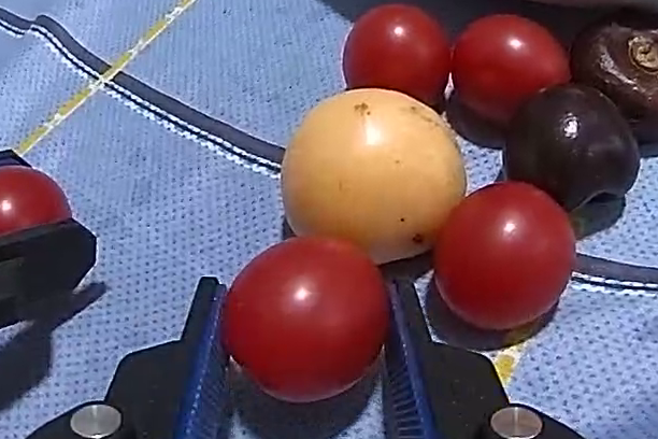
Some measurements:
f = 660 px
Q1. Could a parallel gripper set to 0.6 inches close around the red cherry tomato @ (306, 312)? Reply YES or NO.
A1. NO

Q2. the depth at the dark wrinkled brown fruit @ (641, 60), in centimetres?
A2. 15.7 centimetres

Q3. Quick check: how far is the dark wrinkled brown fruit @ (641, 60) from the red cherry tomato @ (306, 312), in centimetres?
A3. 11.0 centimetres

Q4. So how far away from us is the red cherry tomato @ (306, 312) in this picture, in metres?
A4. 0.111 metres

